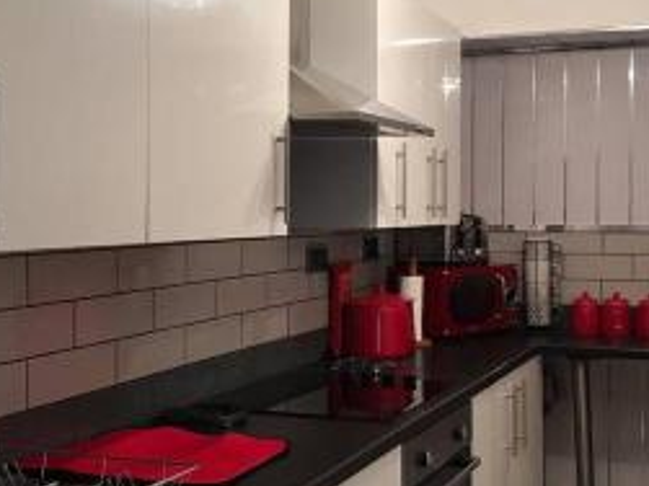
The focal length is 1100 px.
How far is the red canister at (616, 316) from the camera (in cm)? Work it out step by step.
Edges: (616, 292), (616, 341)
True size ≈ 18.1 cm
Size in the image = 341 − 292 = 49 px
Distance from the camera = focal length × true size / size in the image = 1100 × 18.1 / 49 = 406.3 cm
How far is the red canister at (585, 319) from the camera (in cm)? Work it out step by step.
Edges: (585, 292), (585, 339)
True size ≈ 17.9 cm
Size in the image = 339 − 292 = 47 px
Distance from the camera = focal length × true size / size in the image = 1100 × 17.9 / 47 = 418.9 cm
